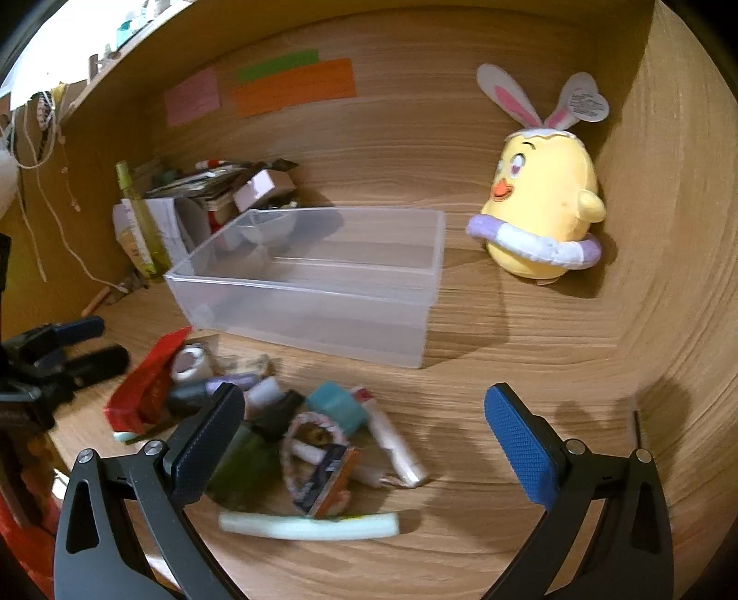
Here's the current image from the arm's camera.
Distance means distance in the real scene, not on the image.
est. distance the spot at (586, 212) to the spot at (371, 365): 9 inches
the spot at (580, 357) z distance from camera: 8 inches
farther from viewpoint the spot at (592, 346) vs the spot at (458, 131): the spot at (458, 131)
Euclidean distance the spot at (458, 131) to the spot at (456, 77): 3 inches
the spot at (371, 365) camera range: 9 inches
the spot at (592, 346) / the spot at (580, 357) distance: 1 inch
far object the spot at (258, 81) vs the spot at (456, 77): the spot at (258, 81)
